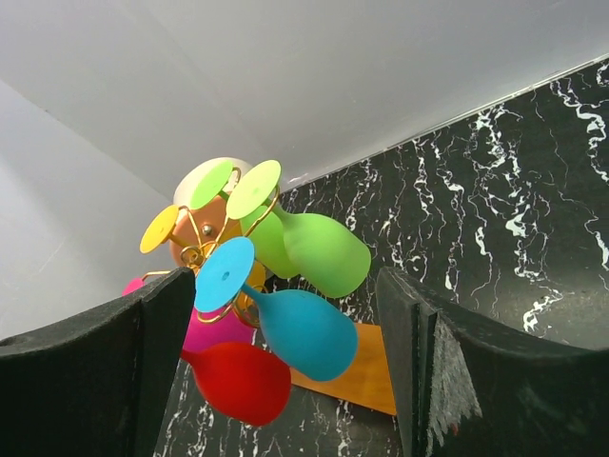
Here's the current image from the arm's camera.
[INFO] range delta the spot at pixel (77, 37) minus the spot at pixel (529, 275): 258 mm
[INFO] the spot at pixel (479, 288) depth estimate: 541 mm
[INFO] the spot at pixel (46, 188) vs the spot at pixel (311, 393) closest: the spot at pixel (311, 393)
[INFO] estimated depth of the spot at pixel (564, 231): 509 mm
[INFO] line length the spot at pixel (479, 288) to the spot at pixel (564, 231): 136 mm
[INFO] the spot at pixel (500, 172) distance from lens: 625 mm
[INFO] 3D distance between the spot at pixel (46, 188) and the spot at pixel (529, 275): 1006 mm
